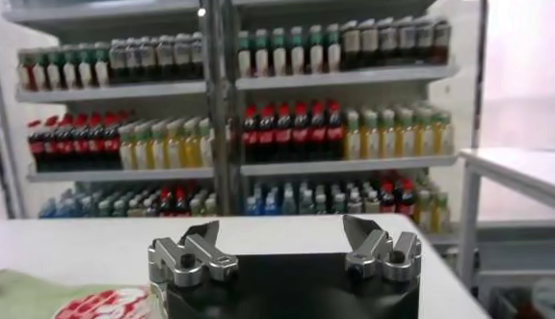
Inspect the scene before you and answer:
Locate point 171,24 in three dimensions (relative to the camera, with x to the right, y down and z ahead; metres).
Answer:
(-0.508, -0.649, 1.520)

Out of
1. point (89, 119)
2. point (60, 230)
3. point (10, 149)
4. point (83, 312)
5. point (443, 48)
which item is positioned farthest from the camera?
point (10, 149)

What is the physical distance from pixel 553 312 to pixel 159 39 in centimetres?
171.5

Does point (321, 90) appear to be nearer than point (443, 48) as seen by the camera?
No

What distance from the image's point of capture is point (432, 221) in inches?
52.41

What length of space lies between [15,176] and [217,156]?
1710 millimetres

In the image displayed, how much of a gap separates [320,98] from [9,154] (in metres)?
2.038

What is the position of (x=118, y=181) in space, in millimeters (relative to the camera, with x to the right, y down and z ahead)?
(-848, 118, 1683)

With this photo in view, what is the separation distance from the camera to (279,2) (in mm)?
1300

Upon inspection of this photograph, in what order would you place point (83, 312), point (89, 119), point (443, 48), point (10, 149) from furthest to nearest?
point (10, 149) → point (89, 119) → point (443, 48) → point (83, 312)

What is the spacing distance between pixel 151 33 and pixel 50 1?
419 mm

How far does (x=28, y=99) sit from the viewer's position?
4.561 feet

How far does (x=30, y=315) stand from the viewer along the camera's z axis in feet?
1.260

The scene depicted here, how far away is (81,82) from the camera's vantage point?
1394 mm

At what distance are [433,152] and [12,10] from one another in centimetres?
187.5

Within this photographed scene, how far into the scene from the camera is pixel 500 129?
5.630 feet

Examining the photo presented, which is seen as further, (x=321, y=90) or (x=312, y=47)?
(x=321, y=90)

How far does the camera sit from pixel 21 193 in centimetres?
210.6

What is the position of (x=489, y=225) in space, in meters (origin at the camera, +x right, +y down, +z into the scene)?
(1.149, 0.359, 1.727)

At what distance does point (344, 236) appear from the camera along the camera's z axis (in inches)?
21.45

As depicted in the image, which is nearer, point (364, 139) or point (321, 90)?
point (364, 139)

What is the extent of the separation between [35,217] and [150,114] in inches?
49.32

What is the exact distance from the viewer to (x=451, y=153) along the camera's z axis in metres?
1.282
